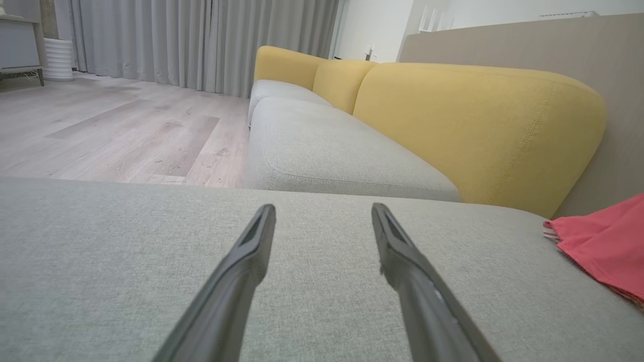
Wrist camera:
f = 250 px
> I want to know how far the point at [244, 218] is from the camera. Reply in plain English.
26.4 cm, roughly.
> Tell me the distance from the camera to the point at [165, 201]. Reply in plain English.
Maybe 26.8 cm.
> Give me the range from the camera to the point at [511, 340]. Reply in plain English.
I'd say 18.4 cm.
> When you look at this picture and think about how far things are from the camera, which would you say is nearer, the point at [572, 248] or the point at [357, 121]? Reply in plain English.
The point at [572, 248] is in front.
> I'd like the distance from the camera to the point at [198, 224]. Reply in plain English.
About 23.9 cm.
> What is the distance between the camera and the point at [532, 229]? Reply in plain English.
40.6 cm or so.
